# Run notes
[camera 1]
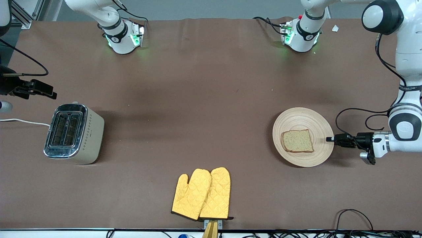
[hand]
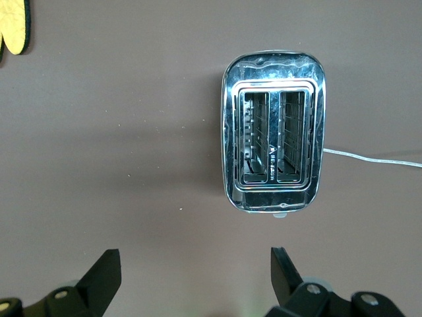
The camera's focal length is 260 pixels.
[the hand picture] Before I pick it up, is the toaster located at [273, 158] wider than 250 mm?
no
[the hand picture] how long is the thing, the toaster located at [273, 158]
about 246 mm
